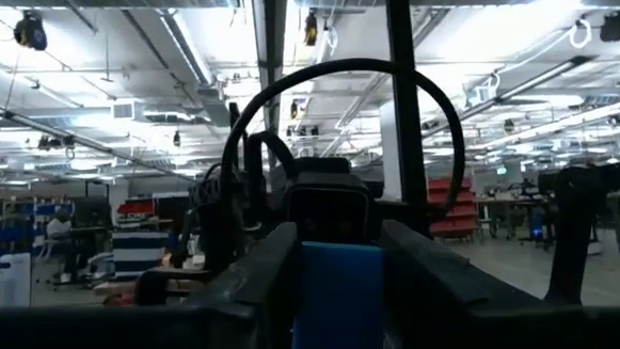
Which is further into the scene, pixel (108, 287) or pixel (345, 328)?
My answer is pixel (108, 287).
which is deeper pixel (349, 275) or pixel (443, 276)
Pixel (349, 275).
Can you tell how far pixel (224, 320) is from the camera, in mm?
43 mm or so.
